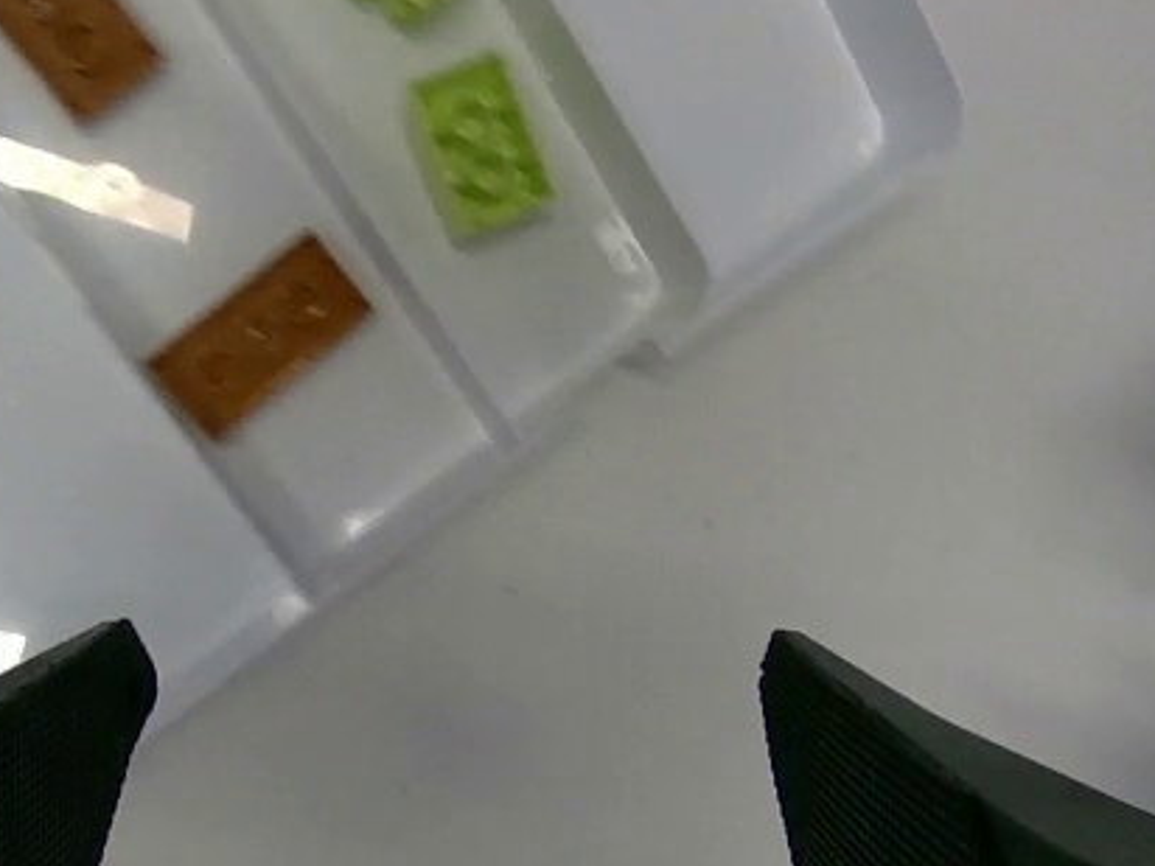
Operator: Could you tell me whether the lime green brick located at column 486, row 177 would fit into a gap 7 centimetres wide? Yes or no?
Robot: yes
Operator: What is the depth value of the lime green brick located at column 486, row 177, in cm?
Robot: 32.4 centimetres
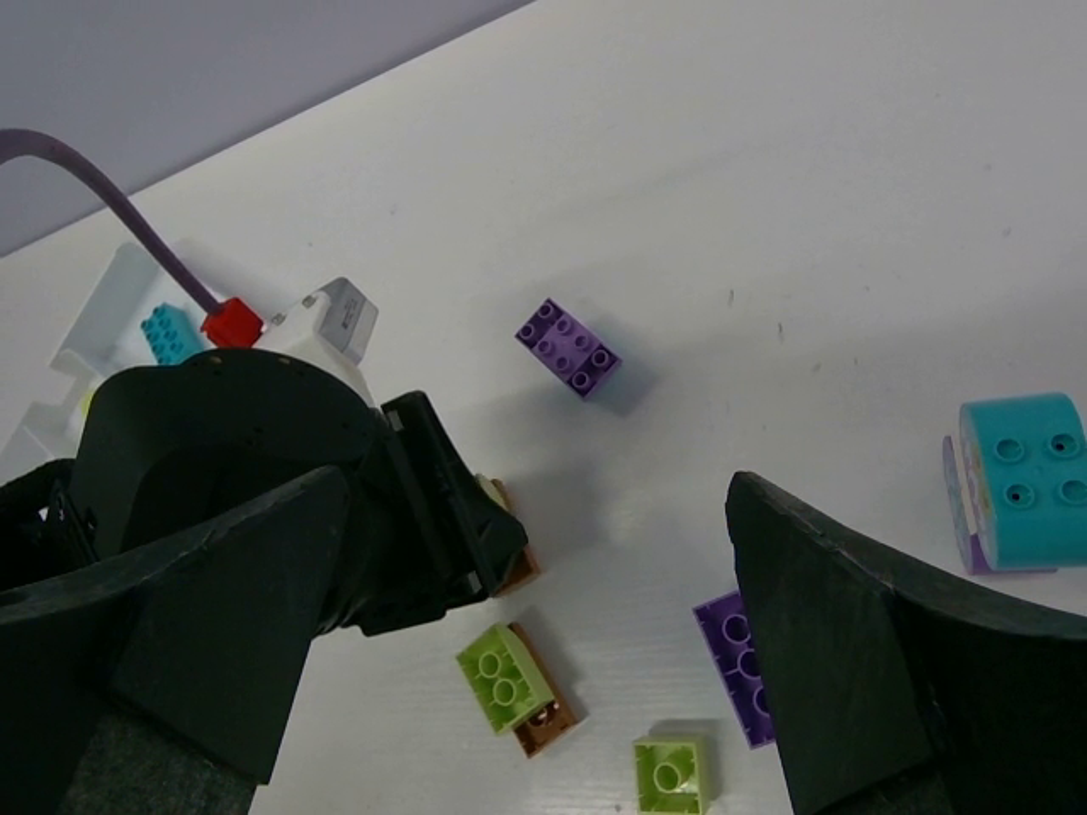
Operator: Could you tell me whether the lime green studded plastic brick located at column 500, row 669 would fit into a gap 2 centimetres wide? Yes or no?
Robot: no
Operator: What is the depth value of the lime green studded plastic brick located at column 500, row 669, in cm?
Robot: 35.1 centimetres
